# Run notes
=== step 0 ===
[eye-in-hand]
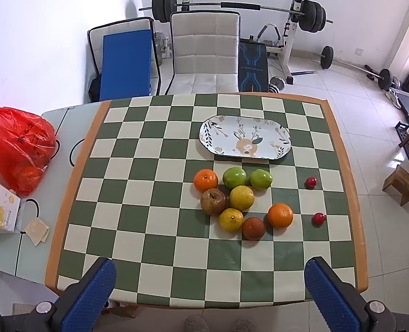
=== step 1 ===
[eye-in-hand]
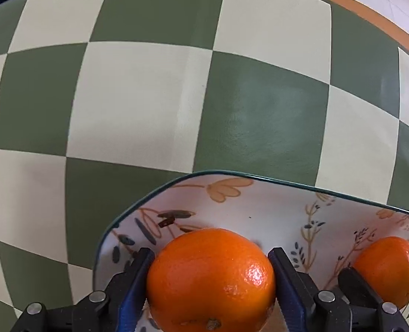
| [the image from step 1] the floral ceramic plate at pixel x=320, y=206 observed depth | 11.6 centimeters |
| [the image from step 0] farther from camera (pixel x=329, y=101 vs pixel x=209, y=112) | Pixel x=329, y=101 |
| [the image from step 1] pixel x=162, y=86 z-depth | 12.5 centimeters |
